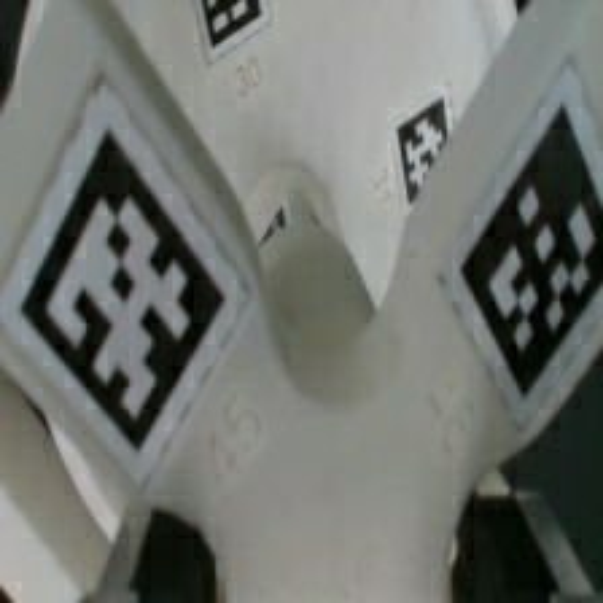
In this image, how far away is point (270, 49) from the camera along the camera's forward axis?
161 millimetres

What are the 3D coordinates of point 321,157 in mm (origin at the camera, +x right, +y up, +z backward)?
(6, 32, -172)

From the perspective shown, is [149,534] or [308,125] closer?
[149,534]

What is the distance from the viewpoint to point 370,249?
183 millimetres

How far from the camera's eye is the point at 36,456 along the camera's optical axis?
17.0cm

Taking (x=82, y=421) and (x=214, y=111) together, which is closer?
(x=82, y=421)

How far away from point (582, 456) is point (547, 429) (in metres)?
0.025

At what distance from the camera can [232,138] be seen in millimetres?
167

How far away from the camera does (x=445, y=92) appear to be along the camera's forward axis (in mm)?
173

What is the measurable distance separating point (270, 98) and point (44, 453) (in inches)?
4.80

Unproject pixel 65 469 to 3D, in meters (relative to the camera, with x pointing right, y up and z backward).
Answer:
(-0.100, -0.041, -0.178)

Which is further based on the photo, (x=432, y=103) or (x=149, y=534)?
(x=432, y=103)

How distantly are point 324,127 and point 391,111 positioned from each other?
0.091 feet

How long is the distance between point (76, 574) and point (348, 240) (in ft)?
0.439

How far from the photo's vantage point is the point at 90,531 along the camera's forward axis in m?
0.177

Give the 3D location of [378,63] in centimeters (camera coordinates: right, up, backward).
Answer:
(2.8, 5.2, -16.7)

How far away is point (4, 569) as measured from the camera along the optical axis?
0.545ft

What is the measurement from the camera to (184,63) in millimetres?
159

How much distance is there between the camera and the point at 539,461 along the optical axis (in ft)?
0.736

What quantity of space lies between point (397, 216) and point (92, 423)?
142 mm
